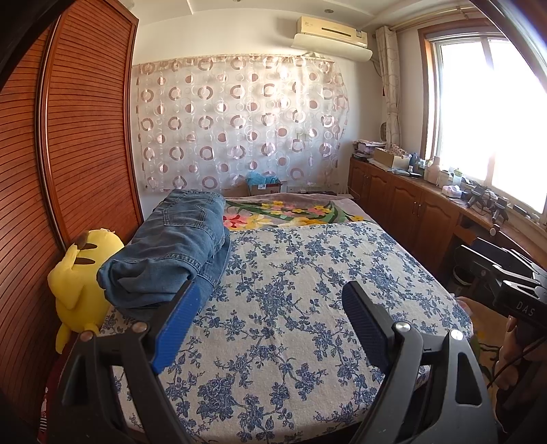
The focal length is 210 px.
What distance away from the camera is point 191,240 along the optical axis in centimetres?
30.8

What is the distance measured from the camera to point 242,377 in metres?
0.21

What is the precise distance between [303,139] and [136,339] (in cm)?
223.0

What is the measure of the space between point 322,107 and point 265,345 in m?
2.23

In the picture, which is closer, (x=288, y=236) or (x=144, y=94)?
(x=288, y=236)

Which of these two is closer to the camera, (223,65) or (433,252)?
(433,252)

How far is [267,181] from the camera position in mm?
2081

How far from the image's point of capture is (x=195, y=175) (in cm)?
203.0

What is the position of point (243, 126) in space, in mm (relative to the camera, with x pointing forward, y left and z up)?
(1902, 276, 999)

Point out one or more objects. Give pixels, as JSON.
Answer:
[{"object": "yellow plush toy", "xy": [79, 277]}]

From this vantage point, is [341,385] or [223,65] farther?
[223,65]

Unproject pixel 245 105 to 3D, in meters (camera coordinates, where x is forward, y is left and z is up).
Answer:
(1.806, 0.253, 1.199)

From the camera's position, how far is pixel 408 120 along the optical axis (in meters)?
1.62

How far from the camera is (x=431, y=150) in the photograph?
1506 millimetres

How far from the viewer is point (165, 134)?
177.5 centimetres

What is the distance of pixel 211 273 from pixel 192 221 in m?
0.10

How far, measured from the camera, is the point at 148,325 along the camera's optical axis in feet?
0.23

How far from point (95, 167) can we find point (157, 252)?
825mm
